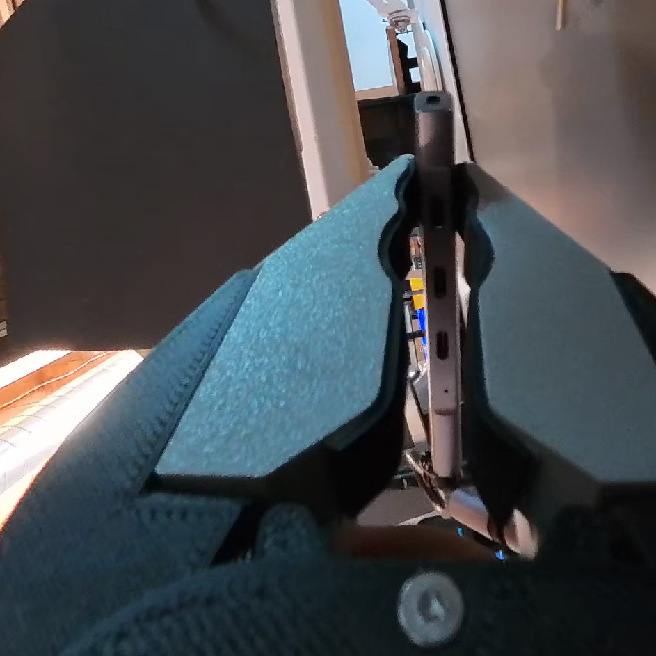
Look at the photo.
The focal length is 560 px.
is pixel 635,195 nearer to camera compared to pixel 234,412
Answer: no
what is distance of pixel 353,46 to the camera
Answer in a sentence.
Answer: The depth is 349.4 centimetres.
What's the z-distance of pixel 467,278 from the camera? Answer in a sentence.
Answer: It's roughly 10.6 centimetres from the lens.
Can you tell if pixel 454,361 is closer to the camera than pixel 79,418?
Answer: yes
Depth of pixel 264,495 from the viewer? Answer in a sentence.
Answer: I'd say 7.1 centimetres.
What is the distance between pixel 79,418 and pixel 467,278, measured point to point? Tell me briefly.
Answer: Estimated: 351.8 centimetres.
